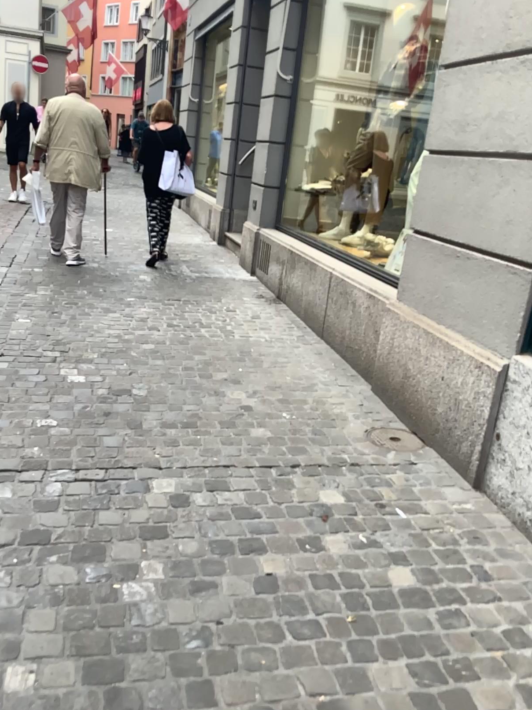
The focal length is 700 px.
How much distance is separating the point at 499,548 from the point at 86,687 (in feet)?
5.00

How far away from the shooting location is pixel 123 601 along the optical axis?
204cm

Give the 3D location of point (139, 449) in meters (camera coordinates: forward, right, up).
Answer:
(3.02, -0.54, -0.41)

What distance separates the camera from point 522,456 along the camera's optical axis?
8.83ft

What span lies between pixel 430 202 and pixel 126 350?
1.97 metres

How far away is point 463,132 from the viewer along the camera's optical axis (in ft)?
10.8

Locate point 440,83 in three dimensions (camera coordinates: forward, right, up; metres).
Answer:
(3.48, 0.86, 1.35)

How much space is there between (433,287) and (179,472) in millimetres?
1581

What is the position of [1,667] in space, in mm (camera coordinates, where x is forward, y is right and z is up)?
(1750, -665, -785)

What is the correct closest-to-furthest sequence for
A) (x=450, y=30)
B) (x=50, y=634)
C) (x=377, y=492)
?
(x=50, y=634) < (x=377, y=492) < (x=450, y=30)

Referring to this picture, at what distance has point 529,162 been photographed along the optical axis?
2.78 metres

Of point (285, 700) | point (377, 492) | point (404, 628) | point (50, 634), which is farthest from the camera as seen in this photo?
point (377, 492)

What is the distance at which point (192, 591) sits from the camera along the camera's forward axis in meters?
2.12

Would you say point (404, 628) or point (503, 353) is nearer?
point (404, 628)

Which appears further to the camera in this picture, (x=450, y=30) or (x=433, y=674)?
(x=450, y=30)

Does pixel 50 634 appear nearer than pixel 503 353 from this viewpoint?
Yes

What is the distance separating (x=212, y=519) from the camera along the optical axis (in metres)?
2.55

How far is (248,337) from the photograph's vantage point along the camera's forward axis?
4829mm

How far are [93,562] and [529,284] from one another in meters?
1.91

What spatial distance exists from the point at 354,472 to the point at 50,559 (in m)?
1.35

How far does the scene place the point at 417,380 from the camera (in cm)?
353

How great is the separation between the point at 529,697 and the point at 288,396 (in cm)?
219

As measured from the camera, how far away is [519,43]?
113 inches
